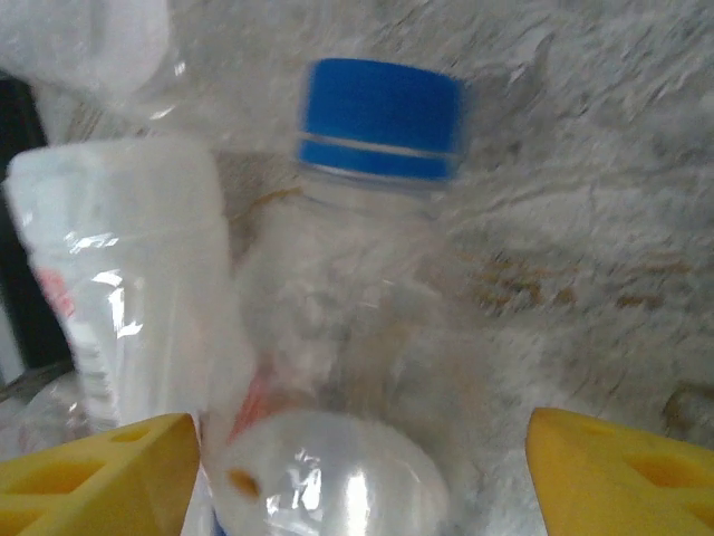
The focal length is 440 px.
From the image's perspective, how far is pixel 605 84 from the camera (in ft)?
0.286

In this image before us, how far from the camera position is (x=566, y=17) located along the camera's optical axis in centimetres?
8.9

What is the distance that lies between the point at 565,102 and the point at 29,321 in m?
0.260

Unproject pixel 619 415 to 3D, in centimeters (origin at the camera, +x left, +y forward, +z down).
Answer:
(-5.8, 9.6, 3.3)

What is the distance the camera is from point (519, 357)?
108 millimetres

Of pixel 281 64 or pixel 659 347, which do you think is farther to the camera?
pixel 281 64

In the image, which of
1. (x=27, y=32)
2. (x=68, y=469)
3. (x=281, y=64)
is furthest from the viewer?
(x=27, y=32)

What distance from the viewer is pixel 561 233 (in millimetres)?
97

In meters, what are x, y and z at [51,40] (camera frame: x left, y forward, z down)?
(0.166, 0.233, -0.123)

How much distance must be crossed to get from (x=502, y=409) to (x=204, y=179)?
0.101 meters

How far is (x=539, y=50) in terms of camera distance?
93 millimetres

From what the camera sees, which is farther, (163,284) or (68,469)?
(163,284)

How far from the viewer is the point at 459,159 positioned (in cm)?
10.4

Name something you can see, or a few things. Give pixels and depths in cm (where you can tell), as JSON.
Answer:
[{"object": "blue cap", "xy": [379, 124]}, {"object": "white label", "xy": [96, 374], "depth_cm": 12.3}]

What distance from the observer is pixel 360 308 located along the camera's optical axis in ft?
0.444

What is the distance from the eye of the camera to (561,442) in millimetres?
79

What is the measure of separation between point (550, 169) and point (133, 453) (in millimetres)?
99

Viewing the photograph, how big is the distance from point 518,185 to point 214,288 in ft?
0.288
